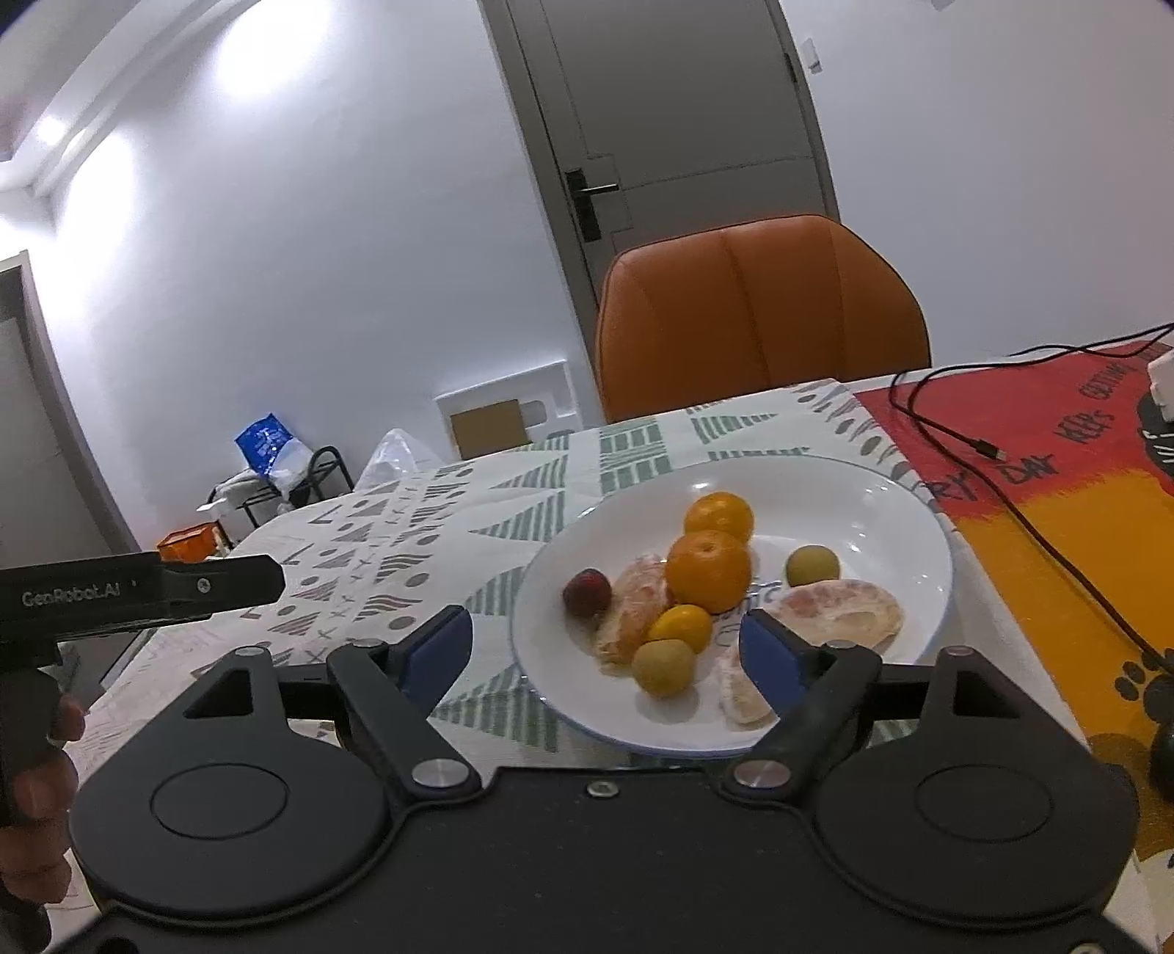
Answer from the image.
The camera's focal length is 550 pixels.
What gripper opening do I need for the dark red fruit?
1.0 in
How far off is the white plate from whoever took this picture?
9.1 in
